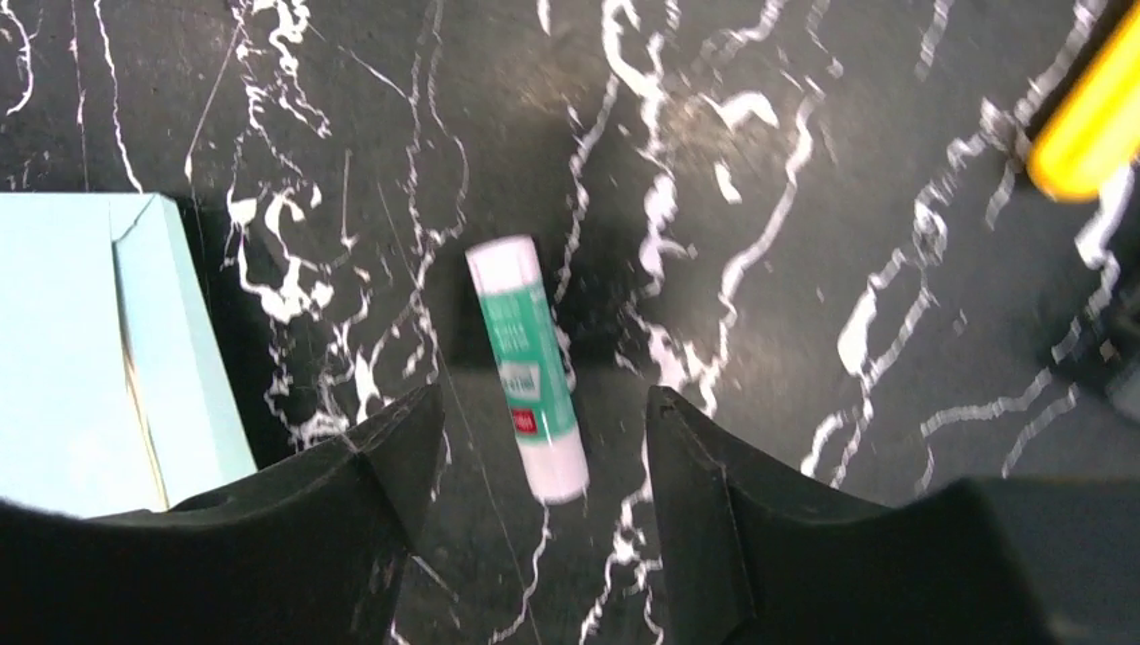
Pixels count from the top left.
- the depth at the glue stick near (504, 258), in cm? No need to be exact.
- about 16 cm
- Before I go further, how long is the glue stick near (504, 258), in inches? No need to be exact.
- about 3 in
